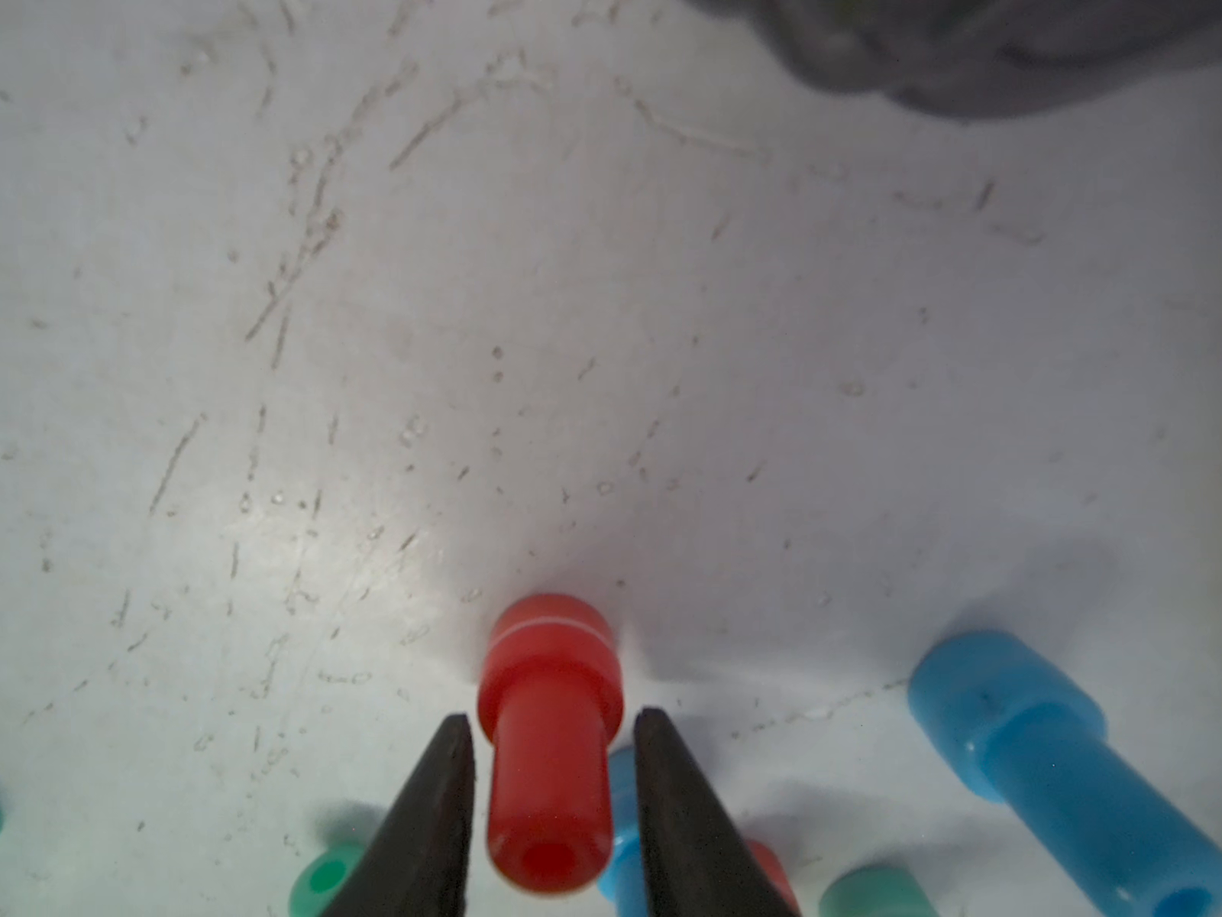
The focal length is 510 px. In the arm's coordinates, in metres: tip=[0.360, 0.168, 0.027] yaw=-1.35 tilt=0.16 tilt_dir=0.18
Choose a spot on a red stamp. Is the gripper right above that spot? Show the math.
Red stamp: at (544, 753)
Going straight down, the gripper lands at: (554, 740)
Error right in the image ≈ -0.002 m
Error up in the image ≈ 0.015 m (measured in the arm's xy plane; from this camera angle, the point appears below the landing spot)
Image right, in the arm's axes = (cos(yaw), sin(yaw)) = (cos(-1.35), sin(-1.35)) = (0.219, -0.976)
Image up, in the arm's axes = (-sin(yaw), cos(yaw)) = (0.976, 0.219)
Move = error right × image right + error up × image up = -0.002 × (0.219, -0.976) + 0.015 × (0.976, 0.219) = (0.014, 0.005) m
Target = tip + move = (0.360, 0.168) + (0.014, 0.005) = (0.374, 0.173) m
Distance to move = √(0.014² + 0.005²) = 0.015 m
Lined up (within 0.02 m)? 0.015 < 0.02, so yes
